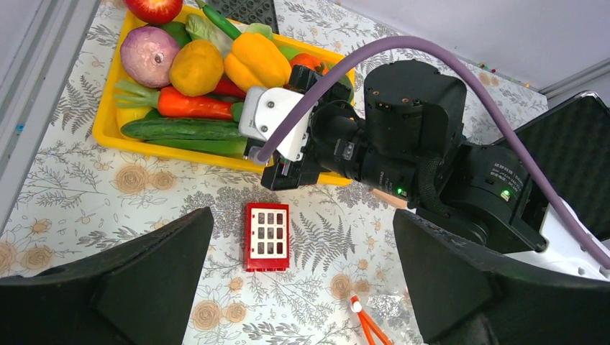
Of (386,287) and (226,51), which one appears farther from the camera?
(386,287)

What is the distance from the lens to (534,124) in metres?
0.620

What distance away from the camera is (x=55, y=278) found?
2.54 inches

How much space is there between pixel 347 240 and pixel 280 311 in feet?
0.534

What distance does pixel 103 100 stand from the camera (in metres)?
0.396

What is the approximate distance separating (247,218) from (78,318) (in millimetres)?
404

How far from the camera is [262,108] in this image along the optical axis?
24.1cm

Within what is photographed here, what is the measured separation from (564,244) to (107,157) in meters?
0.527

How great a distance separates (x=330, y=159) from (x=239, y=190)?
238mm

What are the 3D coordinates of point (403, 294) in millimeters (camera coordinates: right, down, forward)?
(175, 214, 556)

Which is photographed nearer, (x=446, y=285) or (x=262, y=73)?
(x=446, y=285)

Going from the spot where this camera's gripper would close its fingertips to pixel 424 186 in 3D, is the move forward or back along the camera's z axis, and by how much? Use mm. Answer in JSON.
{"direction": "forward", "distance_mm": 87}

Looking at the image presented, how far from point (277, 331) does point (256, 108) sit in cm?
36.1

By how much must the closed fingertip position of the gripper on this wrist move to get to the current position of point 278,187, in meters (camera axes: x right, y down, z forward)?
(-0.027, -0.006, 0.170)

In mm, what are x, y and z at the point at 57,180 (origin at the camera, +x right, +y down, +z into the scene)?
(-333, 6, 409)

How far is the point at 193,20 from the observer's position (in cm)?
45.9

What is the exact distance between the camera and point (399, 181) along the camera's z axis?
262 mm

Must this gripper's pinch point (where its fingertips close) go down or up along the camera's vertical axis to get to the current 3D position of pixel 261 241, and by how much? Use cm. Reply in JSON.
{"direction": "down", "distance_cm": 7.8}

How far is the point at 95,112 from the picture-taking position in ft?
1.466

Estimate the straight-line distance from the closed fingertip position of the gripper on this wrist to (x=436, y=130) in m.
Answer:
0.122

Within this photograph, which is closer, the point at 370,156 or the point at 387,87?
the point at 387,87

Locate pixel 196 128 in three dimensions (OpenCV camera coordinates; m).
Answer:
(-0.142, -0.062, 0.400)

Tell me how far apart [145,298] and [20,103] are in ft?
1.663

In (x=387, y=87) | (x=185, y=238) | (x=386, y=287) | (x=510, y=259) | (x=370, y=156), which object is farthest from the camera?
(x=386, y=287)

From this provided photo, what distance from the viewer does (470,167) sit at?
0.799 ft

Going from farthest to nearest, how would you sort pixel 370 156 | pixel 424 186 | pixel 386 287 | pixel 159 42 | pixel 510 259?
1. pixel 386 287
2. pixel 159 42
3. pixel 370 156
4. pixel 424 186
5. pixel 510 259

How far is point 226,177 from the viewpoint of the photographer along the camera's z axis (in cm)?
49.4
